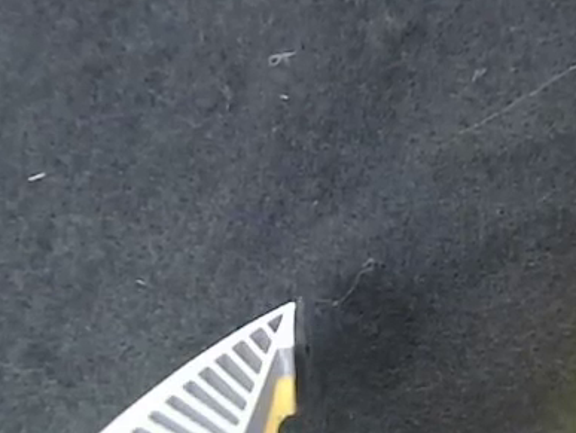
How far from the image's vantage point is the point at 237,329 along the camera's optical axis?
143 mm

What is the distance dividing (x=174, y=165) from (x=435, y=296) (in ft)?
0.20

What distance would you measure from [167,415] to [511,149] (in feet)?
0.27

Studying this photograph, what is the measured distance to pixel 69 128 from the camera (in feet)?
0.48

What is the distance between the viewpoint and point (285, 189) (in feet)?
0.46

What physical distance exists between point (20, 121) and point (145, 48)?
1.19 inches

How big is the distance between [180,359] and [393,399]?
0.149 ft

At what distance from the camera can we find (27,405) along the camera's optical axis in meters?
0.15

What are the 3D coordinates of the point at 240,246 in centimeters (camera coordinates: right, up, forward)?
(-1.0, -0.6, 14.2)

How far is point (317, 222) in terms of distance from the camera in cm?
14.0

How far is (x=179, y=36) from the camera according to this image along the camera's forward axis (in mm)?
142

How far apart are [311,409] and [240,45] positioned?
0.08 m

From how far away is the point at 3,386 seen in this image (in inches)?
5.85

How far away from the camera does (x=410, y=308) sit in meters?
0.14

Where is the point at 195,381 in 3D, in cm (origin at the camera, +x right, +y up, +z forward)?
(-1.5, -2.6, 10.8)

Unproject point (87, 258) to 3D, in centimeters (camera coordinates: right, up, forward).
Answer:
(-4.2, -0.9, 14.6)

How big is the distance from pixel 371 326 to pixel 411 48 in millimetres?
58

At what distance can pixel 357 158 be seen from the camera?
138 mm
